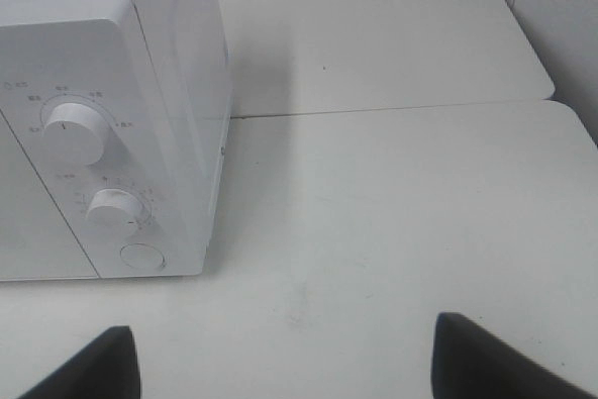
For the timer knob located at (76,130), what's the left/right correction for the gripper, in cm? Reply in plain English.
Taken left-right from the claw, the timer knob located at (76,130) is located 11.9 centimetres left.
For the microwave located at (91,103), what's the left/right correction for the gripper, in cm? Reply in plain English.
Taken left-right from the claw, the microwave located at (91,103) is located 11.0 centimetres left.
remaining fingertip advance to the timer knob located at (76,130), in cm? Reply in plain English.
The forward offset of the timer knob located at (76,130) from the gripper's fingertips along the approach axis is 21.6 centimetres.
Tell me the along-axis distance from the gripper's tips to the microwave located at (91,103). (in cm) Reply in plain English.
For the fingertips to be even with the microwave located at (91,103), the arm must advance 22.5 centimetres.
